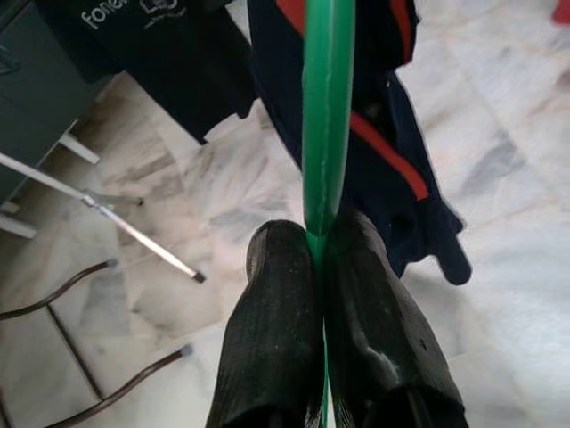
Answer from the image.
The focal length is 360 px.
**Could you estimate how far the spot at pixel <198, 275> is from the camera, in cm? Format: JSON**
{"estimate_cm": 106.1}

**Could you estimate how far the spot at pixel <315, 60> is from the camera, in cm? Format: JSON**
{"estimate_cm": 6.2}

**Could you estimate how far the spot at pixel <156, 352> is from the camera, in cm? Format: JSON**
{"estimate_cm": 103.1}

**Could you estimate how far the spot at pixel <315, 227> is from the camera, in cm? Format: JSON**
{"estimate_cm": 8.0}

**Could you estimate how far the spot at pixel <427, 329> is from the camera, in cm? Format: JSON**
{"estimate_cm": 6.1}

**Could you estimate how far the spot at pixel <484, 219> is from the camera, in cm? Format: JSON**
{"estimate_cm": 88.0}

